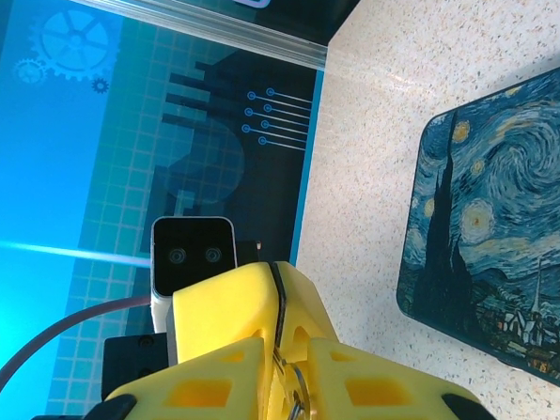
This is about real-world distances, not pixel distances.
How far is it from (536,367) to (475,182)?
0.09 metres

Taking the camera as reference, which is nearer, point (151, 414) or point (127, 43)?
point (151, 414)

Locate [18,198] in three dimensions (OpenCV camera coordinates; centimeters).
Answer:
(-47.1, -2.0, 65.7)

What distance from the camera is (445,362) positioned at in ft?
0.94

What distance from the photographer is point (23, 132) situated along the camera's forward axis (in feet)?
2.19

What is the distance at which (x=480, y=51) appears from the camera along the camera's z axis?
1.038 ft

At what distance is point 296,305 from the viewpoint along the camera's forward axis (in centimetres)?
9.5

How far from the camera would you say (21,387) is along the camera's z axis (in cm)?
63.5

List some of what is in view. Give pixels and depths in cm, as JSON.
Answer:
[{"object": "key", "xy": [281, 304], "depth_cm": 9.4}]

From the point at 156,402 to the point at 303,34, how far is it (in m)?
0.83

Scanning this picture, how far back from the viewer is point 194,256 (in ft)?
0.62

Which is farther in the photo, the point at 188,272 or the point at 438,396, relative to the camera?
the point at 188,272

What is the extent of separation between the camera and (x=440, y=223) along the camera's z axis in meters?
0.21

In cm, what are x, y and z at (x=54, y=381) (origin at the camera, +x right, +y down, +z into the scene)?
(-40.7, 31.0, 64.8)

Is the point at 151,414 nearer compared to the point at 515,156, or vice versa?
the point at 151,414

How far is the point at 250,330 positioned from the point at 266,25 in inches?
31.44

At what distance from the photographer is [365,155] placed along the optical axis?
50.0 centimetres

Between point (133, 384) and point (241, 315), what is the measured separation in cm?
3.4
